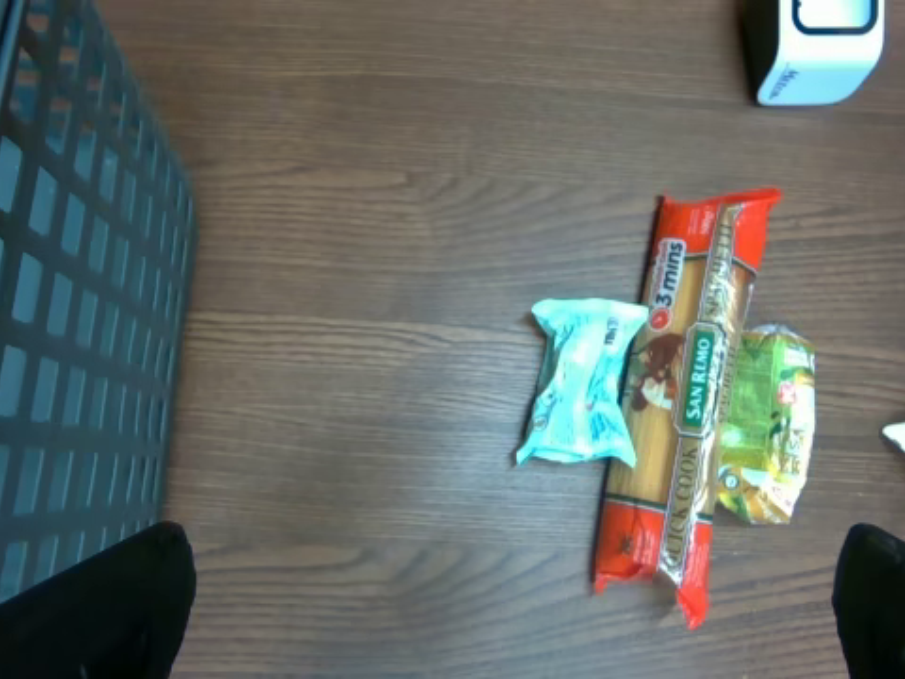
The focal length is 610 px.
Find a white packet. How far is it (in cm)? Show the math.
Position in the image: (579, 427)
Edges: (575, 460), (590, 300)
Size in the image = sqrt((590 - 575)^2 + (460 - 300)^2) = 161 px
True size ≈ 11.5 cm
Distance from the camera = focal length * true size / size in the image = 610 * 11.5 / 161 = 43.6 cm
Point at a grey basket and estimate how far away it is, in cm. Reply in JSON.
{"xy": [46, 227], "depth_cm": 25.5}
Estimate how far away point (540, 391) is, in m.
0.434
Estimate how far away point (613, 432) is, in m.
0.422
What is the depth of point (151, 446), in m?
0.389
